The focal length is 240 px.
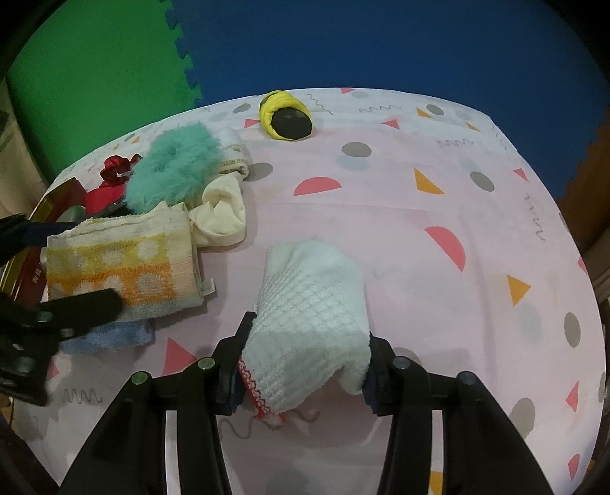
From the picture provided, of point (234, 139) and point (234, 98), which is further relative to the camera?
point (234, 98)

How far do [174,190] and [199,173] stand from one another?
0.074 feet

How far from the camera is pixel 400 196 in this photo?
17.6 centimetres

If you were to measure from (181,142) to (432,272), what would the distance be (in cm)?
20.5

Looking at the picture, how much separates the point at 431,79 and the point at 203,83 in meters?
0.420

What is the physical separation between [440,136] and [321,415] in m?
0.317

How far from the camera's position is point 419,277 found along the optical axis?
13.7 centimetres

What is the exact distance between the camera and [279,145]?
0.235 meters

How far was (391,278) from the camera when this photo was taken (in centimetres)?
13.9

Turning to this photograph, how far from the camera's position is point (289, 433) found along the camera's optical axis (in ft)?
0.312

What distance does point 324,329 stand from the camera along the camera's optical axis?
0.084 meters

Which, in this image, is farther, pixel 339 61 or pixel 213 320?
pixel 339 61

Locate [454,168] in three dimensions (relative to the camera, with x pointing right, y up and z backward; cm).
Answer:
(15.8, 9.5, -19.5)

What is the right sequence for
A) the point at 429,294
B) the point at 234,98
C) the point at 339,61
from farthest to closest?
the point at 234,98, the point at 339,61, the point at 429,294

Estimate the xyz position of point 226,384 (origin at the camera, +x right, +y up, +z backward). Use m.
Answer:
(-0.026, -0.042, -0.068)

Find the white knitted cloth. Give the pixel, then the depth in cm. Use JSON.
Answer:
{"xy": [313, 316], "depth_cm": 8.8}

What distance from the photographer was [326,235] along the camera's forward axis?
0.161m

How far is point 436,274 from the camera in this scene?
13.6cm
